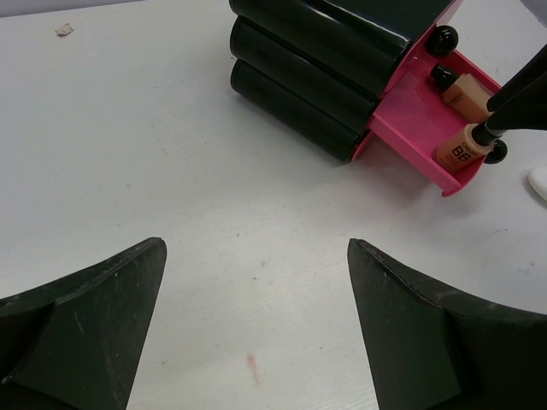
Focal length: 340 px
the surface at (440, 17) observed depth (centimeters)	30.5
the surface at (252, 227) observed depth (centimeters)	40.0
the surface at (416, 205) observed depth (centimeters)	43.0
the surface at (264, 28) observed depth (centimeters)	35.6
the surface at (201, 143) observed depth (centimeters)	44.5
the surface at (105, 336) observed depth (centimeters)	9.8
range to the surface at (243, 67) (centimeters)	41.3
